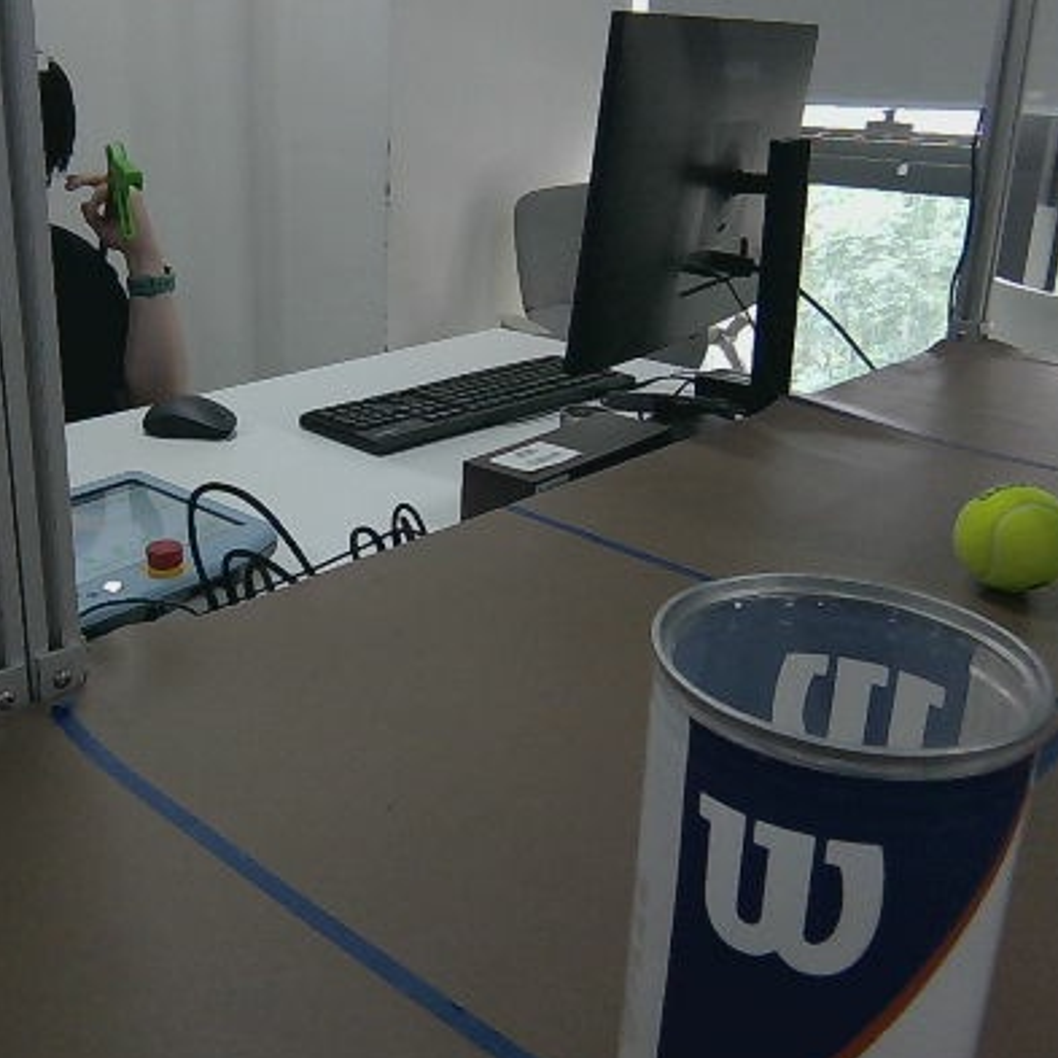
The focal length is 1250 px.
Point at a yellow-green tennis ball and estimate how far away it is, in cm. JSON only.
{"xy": [1016, 531], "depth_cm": 75.3}
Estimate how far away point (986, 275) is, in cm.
138.1
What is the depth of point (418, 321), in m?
2.59
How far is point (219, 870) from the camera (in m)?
0.52
